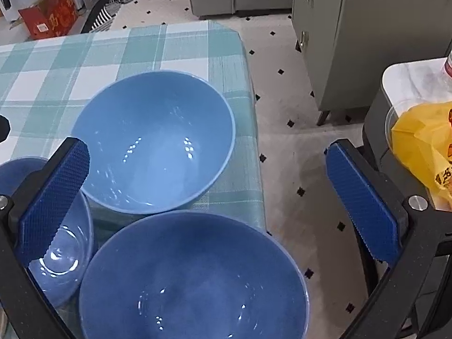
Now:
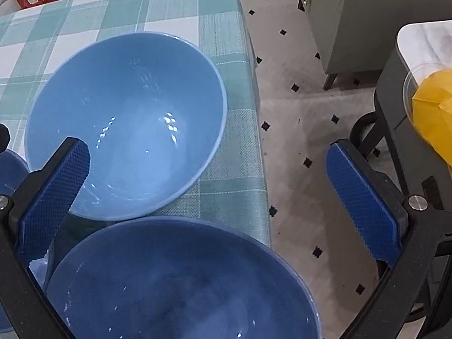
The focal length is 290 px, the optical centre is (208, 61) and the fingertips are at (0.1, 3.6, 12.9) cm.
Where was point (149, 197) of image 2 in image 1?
[166, 204]
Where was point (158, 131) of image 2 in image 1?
[175, 151]
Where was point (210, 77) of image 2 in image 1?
[221, 107]
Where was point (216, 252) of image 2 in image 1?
[224, 242]
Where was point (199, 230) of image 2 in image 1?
[214, 220]
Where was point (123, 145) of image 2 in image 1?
[145, 162]
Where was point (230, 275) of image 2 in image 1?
[235, 265]
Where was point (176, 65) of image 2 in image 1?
[193, 98]
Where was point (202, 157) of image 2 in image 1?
[213, 171]
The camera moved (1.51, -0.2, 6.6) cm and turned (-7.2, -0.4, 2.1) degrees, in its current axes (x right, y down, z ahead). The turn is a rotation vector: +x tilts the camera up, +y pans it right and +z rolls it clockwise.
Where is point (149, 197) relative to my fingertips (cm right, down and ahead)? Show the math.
Same point in image 1: (166, 204)
Lens distortion: too large to triangulate
Depth by eye ≈ 23.6 cm
Right of the camera ≈ -5.3 cm
Down from the camera ≈ 12.3 cm
Offset = (right, down, depth) - fingertips = (-5.3, 12.3, 23.6) - (0.1, 3.6, 12.9) = (-5.4, 8.7, 10.7) cm
Would closing now pinch that exact spot? no
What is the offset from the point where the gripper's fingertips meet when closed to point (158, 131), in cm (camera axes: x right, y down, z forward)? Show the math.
Same point in image 1: (175, 151)
Lens distortion: small
Corrected for the turn = (175, 151) rotated by (7.2, 0.4, -2.1) degrees = (181, 113)
Disparity in x = 181 - 158 = 23 px
Pixels from centre = 181 - 208 = -27 px
Depth = (focal length · move right - pixels from centre · move ahead) / disparity = (290 · 1.51 - (-27) · 6.6) / 23 = (437.9 - (-178.2)) / 23 = 616.1 / 23 = 26.8 cm
Right of the camera ≈ -4.8 cm
Down from the camera ≈ 6.7 cm
Offset = (right, down, depth) - fingertips = (-4.8, 6.7, 26.8) - (0.1, 3.6, 12.9) = (-4.9, 3.1, 13.9) cm
Would closing now pinch that exact spot? no
